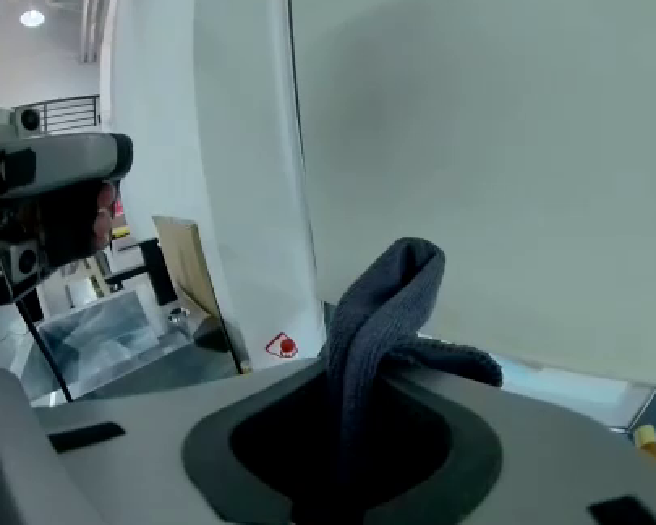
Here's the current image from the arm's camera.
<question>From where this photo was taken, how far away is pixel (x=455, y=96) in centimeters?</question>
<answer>Around 27.3 centimeters</answer>
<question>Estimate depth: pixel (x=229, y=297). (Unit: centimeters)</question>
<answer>Around 50.2 centimeters</answer>
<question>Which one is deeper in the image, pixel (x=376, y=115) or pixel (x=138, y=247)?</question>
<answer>Pixel (x=138, y=247)</answer>
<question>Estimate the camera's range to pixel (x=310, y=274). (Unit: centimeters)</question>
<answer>Around 65.2 centimeters</answer>
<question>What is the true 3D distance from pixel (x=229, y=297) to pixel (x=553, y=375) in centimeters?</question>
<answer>Around 97.2 centimeters</answer>
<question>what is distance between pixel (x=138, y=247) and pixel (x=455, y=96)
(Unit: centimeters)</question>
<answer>Around 74.7 centimeters</answer>
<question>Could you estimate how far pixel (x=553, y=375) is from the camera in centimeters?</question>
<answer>Around 56.2 centimeters</answer>
